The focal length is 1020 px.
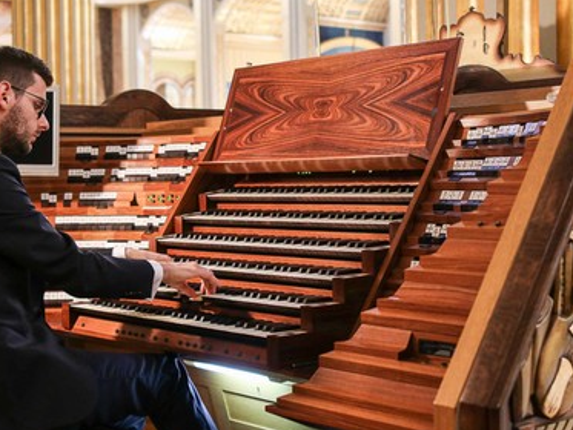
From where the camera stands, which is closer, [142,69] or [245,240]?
[245,240]

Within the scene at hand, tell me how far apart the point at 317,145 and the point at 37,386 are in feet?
4.28

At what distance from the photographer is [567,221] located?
210cm

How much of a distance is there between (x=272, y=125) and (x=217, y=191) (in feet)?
1.06

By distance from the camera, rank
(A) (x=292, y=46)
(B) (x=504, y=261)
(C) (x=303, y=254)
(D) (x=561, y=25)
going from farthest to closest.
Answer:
(A) (x=292, y=46) > (D) (x=561, y=25) > (C) (x=303, y=254) > (B) (x=504, y=261)

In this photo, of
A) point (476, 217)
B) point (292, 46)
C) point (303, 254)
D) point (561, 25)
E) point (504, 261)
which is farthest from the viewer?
point (292, 46)

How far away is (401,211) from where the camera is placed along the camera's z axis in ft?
9.80

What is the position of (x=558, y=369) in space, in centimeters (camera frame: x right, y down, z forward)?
(57, 32, 212)

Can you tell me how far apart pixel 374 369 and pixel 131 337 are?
1039mm

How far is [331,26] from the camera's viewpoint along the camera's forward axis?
1866 cm

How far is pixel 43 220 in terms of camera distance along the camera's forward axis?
2605 millimetres

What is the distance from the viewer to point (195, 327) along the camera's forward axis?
9.61ft

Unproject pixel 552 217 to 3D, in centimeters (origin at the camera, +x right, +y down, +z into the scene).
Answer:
(55, 0, 211)

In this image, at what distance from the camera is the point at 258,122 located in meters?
3.63

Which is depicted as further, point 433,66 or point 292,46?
point 292,46

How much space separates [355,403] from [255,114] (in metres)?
1.54

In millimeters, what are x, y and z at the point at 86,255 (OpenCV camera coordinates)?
(-528, 108, 2680)

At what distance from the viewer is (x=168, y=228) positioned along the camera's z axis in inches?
141

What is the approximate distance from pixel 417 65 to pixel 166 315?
1.11 meters

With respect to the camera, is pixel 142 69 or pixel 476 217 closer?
pixel 476 217

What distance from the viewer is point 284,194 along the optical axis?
3417 mm

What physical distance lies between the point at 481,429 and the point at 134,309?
5.18ft

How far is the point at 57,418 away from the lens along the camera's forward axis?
8.39ft
